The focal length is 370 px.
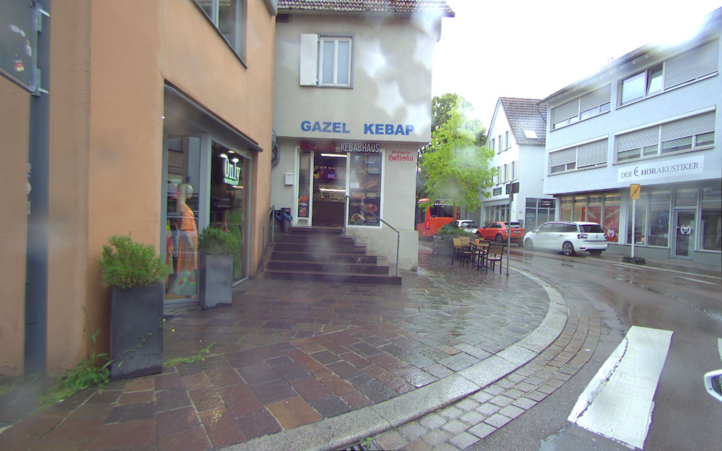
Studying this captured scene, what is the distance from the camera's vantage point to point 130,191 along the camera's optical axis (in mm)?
3866

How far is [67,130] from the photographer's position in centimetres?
317

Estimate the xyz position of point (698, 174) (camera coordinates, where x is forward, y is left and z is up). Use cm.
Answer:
(1474, -1334, 203)

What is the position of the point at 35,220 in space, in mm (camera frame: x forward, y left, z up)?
(3065, 2719, 66)

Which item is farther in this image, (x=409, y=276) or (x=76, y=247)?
(x=409, y=276)

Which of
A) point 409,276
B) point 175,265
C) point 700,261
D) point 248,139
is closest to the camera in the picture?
point 175,265

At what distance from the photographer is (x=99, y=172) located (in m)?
3.39

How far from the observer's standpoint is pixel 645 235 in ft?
65.9

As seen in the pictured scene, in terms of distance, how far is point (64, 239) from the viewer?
3185mm

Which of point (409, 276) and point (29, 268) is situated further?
point (409, 276)

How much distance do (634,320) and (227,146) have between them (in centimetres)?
1744

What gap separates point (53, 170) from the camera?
318 cm

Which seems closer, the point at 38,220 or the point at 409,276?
the point at 38,220

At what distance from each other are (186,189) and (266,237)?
3471 millimetres

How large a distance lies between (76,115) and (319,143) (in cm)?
740

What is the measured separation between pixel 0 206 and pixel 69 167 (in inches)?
27.3

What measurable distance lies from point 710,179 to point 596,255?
4980 millimetres

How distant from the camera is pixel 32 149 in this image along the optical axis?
9.84ft

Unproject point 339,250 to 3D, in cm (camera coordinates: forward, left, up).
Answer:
(885, 59, -51)

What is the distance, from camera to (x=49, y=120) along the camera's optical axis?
124 inches

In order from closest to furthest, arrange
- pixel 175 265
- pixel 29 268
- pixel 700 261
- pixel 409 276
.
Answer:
1. pixel 29 268
2. pixel 175 265
3. pixel 409 276
4. pixel 700 261

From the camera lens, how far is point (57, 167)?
317cm

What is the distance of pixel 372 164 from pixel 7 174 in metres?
7.94
